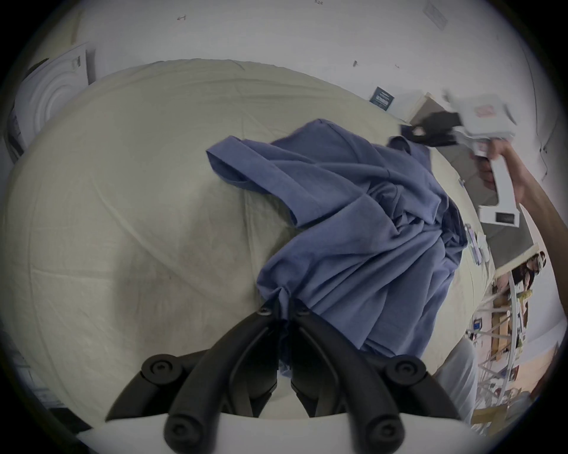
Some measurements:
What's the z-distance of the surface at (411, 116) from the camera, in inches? I'd say 33.0 inches.
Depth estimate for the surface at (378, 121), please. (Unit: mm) The camera is 429 millimeters from the surface at (378, 121).
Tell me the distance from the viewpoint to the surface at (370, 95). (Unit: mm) About 798 millimeters.
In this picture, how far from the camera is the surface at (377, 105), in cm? Estimated at 85.4 centimeters.
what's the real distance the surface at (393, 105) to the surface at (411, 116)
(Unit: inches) I get 6.8 inches.
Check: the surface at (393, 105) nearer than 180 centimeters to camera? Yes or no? Yes.
